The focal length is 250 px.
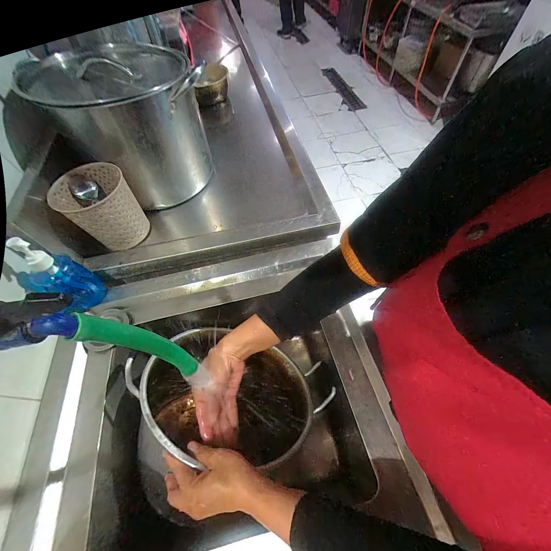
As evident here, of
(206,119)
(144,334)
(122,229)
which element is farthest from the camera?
(206,119)

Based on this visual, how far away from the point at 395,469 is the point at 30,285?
65.4cm

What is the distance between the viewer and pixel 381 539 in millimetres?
254

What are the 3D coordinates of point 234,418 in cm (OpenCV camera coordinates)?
(-6.5, 22.4, 39.2)

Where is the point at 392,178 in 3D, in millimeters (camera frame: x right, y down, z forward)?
(996, -829, 2125)

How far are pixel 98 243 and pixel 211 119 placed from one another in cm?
74.6

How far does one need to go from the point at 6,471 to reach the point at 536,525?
588mm

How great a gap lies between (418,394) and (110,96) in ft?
2.503

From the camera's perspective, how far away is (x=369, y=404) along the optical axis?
39.7cm

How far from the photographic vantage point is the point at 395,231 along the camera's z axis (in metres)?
0.285

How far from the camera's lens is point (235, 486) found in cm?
29.6

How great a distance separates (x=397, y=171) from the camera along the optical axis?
2.162 metres

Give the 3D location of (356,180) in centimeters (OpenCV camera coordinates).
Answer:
(67.0, -78.3, 206.4)

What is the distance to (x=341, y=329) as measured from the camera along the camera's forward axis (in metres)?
0.469

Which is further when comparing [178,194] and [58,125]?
[178,194]

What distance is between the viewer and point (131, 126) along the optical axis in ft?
1.570

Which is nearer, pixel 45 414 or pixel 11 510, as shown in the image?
pixel 11 510

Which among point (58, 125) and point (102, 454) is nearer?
point (102, 454)

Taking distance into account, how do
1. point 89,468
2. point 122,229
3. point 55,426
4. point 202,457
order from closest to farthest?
point 202,457 → point 89,468 → point 55,426 → point 122,229

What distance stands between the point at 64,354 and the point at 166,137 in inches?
19.00

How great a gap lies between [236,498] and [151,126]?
62.6cm

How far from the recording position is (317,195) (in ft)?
2.032

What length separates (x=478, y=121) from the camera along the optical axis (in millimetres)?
202
